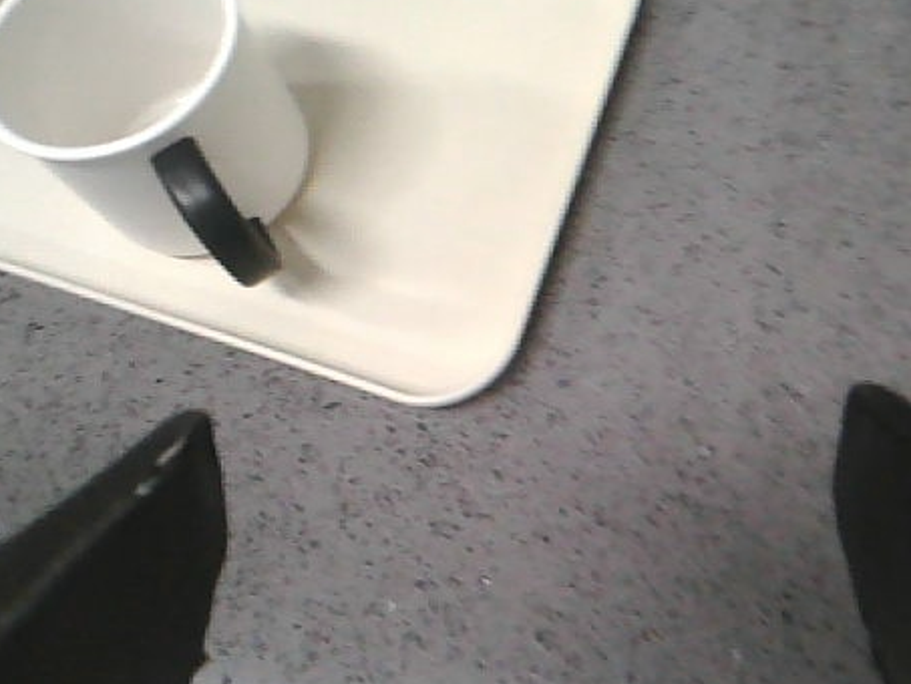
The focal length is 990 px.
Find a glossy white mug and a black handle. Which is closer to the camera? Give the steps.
Glossy white mug: pixel (117, 73), depth ≈ 40.1 cm
Black handle: pixel (238, 240), depth ≈ 32.7 cm
Comparison: 32.7 < 40.1
Answer: black handle
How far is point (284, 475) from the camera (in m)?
0.349
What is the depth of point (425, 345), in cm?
36.3
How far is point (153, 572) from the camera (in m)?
0.094
